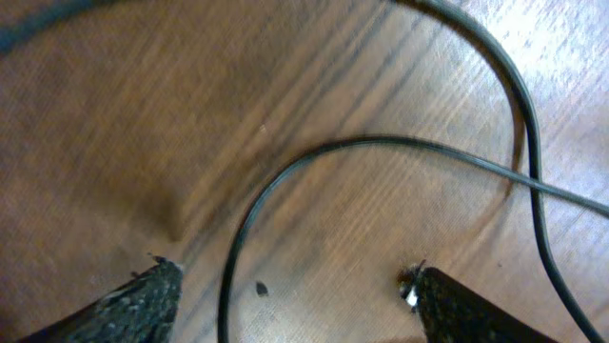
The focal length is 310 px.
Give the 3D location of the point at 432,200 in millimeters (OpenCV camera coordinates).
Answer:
(52, 12, 125)

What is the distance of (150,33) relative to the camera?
94 mm

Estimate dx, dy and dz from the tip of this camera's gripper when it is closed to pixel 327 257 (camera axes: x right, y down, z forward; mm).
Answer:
(10, 0, 27)

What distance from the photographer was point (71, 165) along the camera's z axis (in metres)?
0.097

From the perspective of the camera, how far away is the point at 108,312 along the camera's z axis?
0.208 ft

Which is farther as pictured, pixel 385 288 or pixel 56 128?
pixel 385 288

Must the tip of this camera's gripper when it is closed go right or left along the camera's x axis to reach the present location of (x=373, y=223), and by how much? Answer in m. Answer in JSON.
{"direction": "right", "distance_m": 0.028}

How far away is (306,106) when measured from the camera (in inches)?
4.23

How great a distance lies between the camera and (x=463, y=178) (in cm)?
12.6

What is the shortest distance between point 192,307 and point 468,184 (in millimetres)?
120

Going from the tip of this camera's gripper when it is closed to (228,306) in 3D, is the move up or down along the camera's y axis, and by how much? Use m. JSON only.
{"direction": "down", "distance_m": 0.018}

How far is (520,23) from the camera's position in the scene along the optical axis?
11.6 centimetres

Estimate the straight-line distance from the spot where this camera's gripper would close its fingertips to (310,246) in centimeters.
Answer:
2.5

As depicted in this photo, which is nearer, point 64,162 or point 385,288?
point 64,162

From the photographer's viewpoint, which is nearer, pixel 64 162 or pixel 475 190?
pixel 64 162

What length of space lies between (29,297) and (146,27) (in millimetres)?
98

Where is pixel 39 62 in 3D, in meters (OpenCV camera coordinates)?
(-0.078, -0.032, 0.090)

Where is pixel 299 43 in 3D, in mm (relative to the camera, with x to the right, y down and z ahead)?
(-2, -43, 102)

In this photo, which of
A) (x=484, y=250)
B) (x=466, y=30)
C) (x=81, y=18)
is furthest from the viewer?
(x=484, y=250)

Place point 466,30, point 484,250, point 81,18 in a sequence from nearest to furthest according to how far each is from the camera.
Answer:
point 81,18, point 466,30, point 484,250

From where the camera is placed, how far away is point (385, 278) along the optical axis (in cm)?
13.0

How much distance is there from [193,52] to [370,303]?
11.8cm

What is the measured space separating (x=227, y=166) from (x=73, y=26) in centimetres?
6.0

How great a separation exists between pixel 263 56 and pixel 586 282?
0.188 metres

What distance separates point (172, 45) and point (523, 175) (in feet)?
0.470

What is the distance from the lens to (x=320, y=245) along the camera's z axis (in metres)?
0.120

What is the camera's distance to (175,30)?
9.5 centimetres
